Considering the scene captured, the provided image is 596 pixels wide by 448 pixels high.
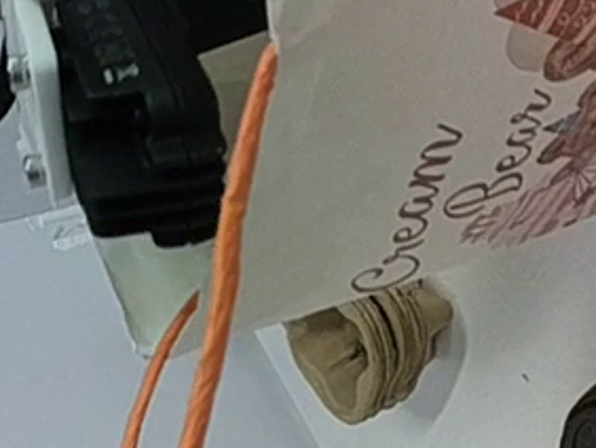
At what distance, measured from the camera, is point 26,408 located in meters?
0.728

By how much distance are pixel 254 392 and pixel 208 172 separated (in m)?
0.721

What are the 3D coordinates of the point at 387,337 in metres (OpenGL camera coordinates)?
(0.058, -0.071, -0.455)

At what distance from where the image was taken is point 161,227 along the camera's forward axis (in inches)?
4.91

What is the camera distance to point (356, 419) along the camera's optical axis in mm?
491

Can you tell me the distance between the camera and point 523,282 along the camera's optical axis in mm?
439

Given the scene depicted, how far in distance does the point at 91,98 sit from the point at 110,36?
0.013 m

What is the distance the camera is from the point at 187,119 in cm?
11.3

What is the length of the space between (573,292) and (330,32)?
0.336 m

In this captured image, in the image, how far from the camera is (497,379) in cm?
47.5

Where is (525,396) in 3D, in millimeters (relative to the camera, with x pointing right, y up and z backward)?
(153, -112, -454)

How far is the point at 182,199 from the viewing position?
12.2 cm

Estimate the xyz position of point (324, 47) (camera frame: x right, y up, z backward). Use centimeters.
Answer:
(0.5, 2.9, -11.6)

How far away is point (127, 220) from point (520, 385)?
0.395 metres

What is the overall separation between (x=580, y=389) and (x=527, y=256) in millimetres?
87

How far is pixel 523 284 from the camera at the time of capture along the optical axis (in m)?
0.439

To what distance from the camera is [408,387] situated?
0.488 m

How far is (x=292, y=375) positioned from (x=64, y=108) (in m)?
0.675
